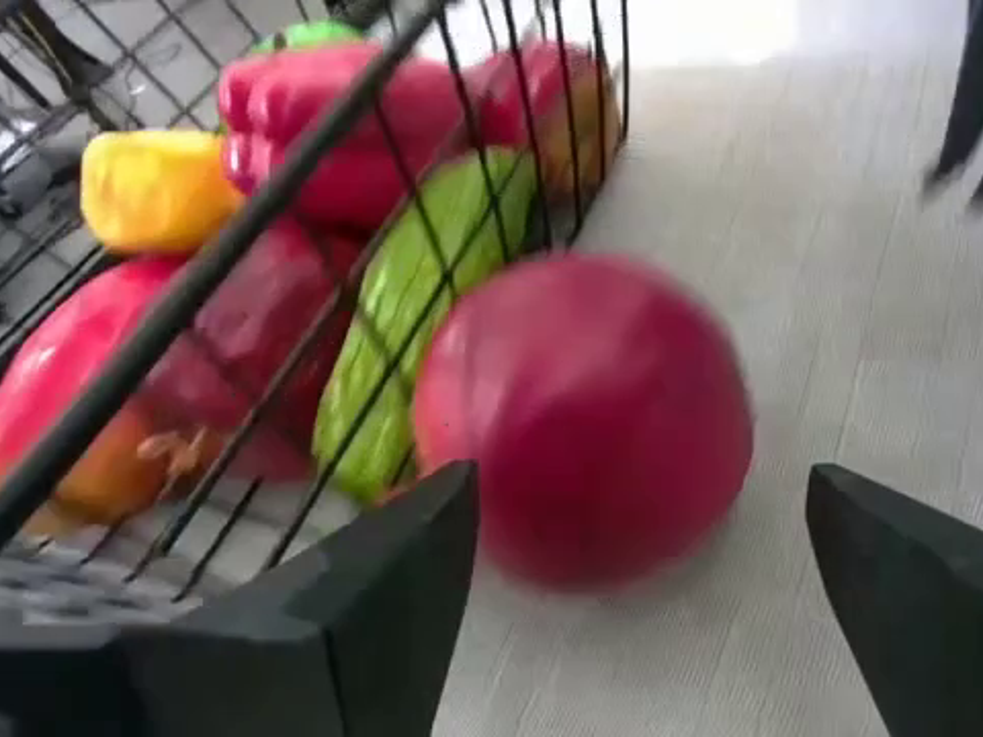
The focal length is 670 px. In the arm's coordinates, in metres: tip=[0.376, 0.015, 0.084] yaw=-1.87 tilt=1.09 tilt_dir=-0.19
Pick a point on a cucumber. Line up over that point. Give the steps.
Cucumber: at (400, 308)
Where the gripper would land: (694, 650)
Error right in the picture ≈ -0.070 m
Error up in the picture ≈ 0.085 m
Picture right, in the arm's axes = (cos(yaw), sin(yaw)) = (cos(-1.87), sin(-1.87)) = (-0.295, -0.956)
Picture up, in the arm's axes = (-sin(yaw), cos(yaw)) = (0.956, -0.295)
Move = error right × picture right + error up × picture up = -0.070 × (-0.295, -0.956) + 0.085 × (0.956, -0.295) = (0.102, 0.042) m
Goal = tip + move = (0.376, 0.015) + (0.102, 0.042) = (0.478, 0.057) m
Distance to move = √(0.102² + 0.042²) = 0.110 m
Lined up to begin with (within 0.02 m)? 0.110 ≥ 0.02, so no
